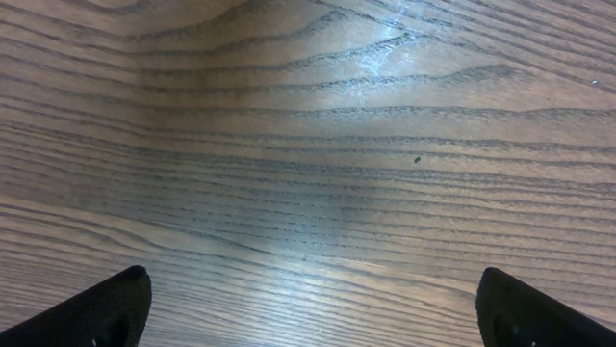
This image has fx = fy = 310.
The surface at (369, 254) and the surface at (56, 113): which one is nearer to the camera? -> The surface at (56, 113).
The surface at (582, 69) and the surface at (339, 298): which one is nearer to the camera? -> The surface at (582, 69).
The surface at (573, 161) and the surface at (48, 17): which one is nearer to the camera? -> The surface at (48, 17).
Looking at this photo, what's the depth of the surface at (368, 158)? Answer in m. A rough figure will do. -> About 0.16 m.
